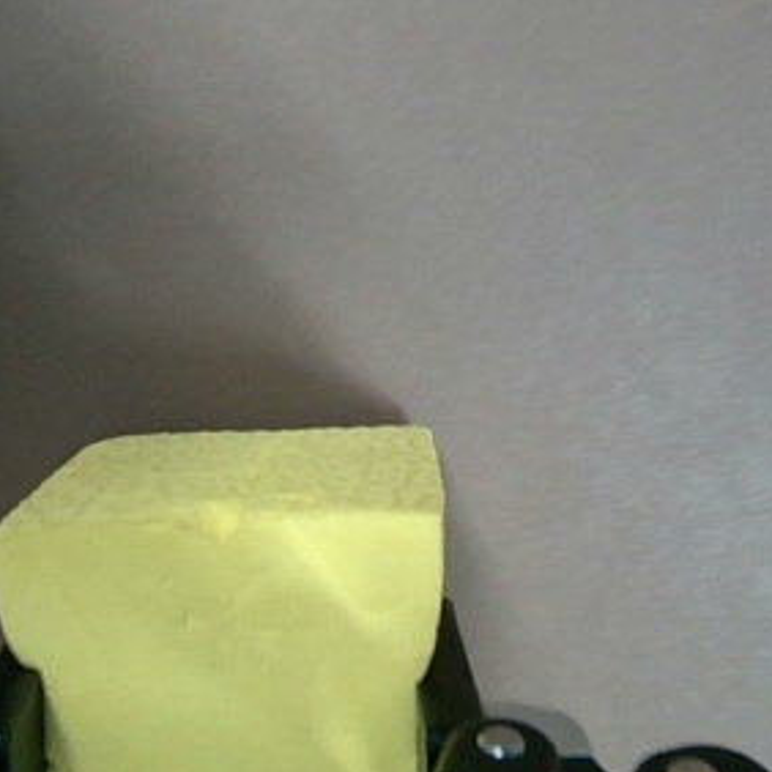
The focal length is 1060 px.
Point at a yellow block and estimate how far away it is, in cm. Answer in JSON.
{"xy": [214, 595], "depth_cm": 13.1}
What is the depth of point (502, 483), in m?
0.194
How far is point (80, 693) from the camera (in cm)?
13.4
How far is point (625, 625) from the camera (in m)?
0.192
